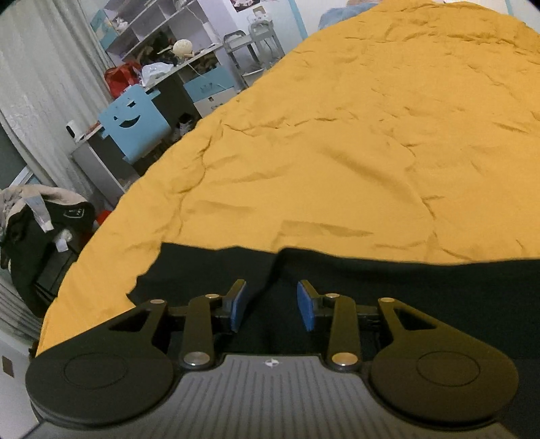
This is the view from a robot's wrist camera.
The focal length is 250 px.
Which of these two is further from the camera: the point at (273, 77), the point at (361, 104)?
point at (273, 77)
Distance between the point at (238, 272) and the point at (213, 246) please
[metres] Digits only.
0.065
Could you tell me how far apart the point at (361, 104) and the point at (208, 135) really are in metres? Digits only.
0.333
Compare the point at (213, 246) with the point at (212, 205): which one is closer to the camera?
point at (213, 246)
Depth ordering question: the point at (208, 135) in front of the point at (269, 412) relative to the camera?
no
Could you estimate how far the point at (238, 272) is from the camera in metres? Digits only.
0.276
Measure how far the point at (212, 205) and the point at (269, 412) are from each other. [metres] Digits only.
0.353
